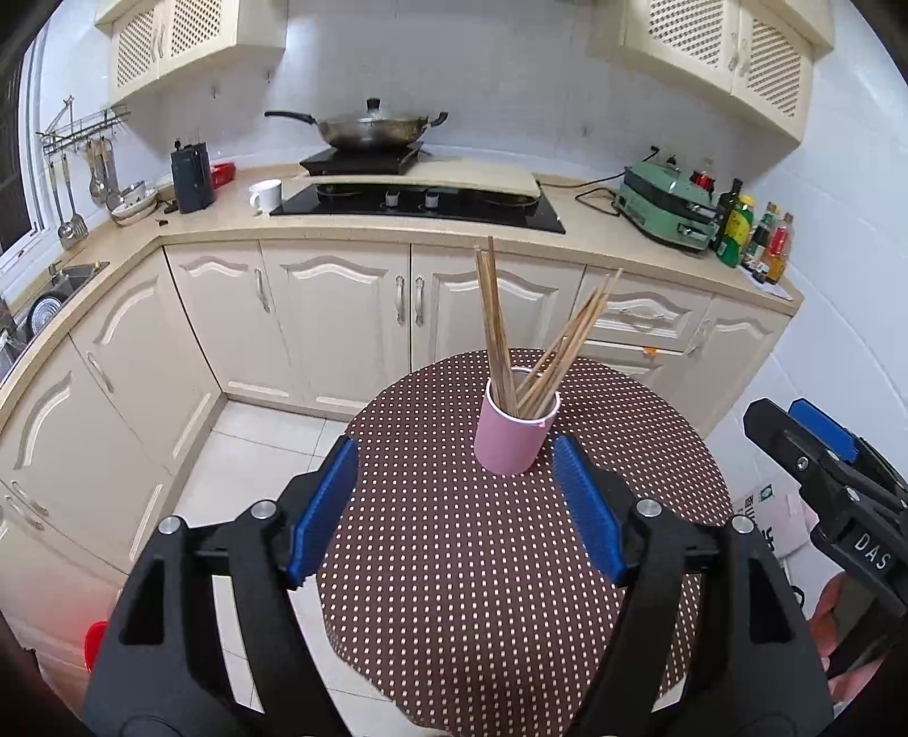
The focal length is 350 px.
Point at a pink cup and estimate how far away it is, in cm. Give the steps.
Position in the image: (513, 436)
Opposite edges: (478, 422), (545, 437)
Size in pixels = √((545 − 478)² + (437 − 422)²) = 69 px
Physical size ≈ 7.4 cm
Depth = focal length × physical size ÷ size in pixels = 350 × 7.4 ÷ 69 = 37.5 cm
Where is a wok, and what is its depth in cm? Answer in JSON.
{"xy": [369, 131], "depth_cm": 73.1}
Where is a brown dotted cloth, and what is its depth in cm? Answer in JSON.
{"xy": [454, 567], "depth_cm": 30.7}
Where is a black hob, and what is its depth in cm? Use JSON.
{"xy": [420, 204], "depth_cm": 79.2}
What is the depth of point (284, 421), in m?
1.205
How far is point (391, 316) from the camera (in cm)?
87.7
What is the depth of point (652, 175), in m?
0.789
